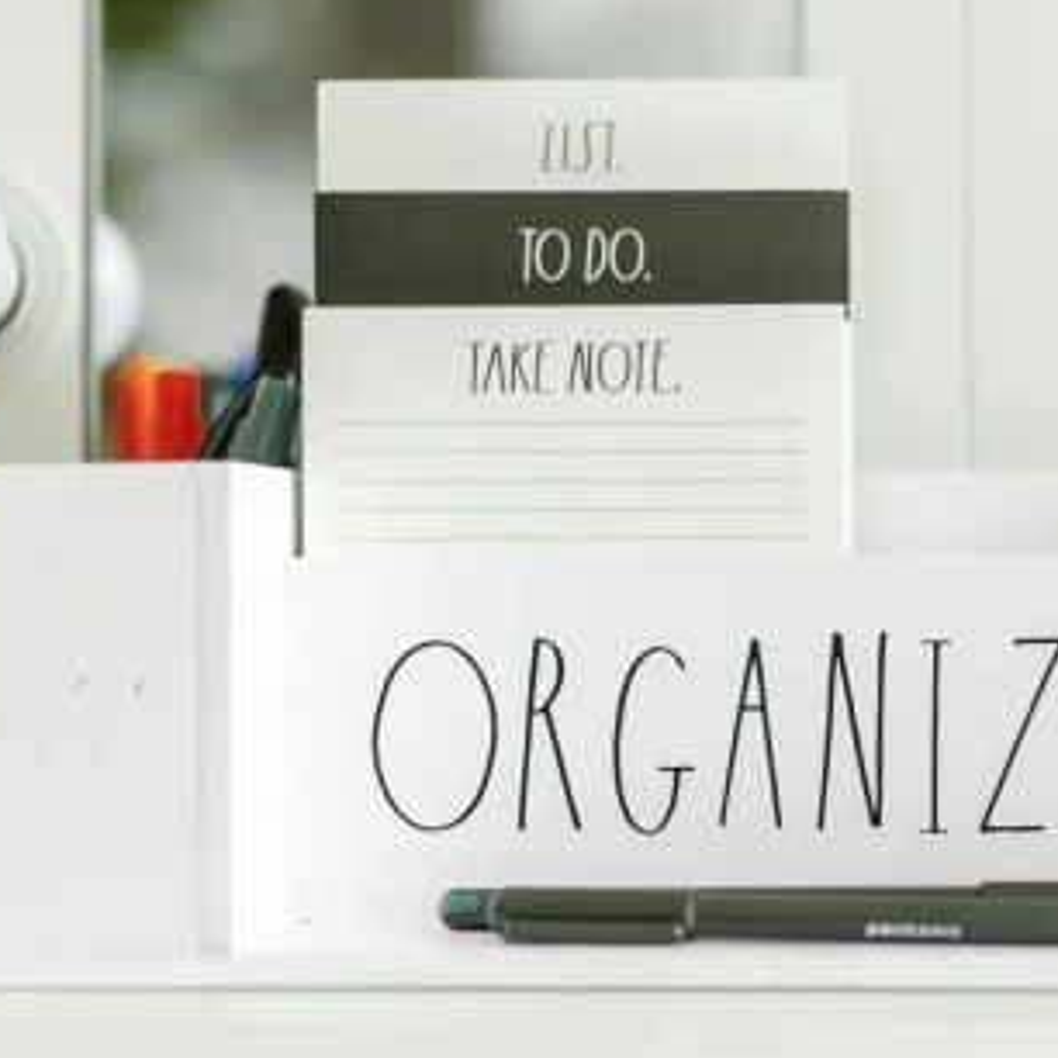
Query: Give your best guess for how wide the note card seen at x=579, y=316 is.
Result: 10.1 centimeters
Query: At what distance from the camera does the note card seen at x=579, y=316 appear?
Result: 61.3 centimeters
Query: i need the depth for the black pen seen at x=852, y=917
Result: 56.4 centimeters
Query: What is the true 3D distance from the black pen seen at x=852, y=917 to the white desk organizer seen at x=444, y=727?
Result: 8.8 centimeters
